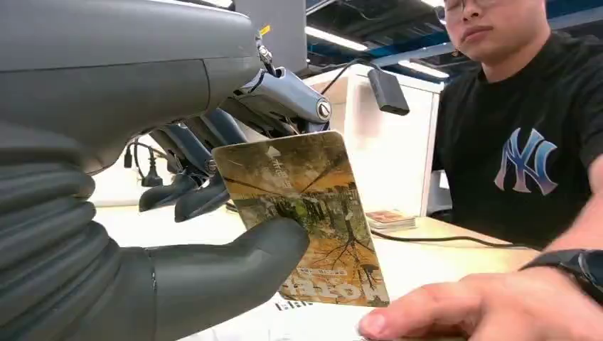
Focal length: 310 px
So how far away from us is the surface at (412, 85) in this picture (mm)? 493 mm
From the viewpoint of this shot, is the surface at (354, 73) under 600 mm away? yes
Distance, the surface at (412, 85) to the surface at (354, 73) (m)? 0.119 m
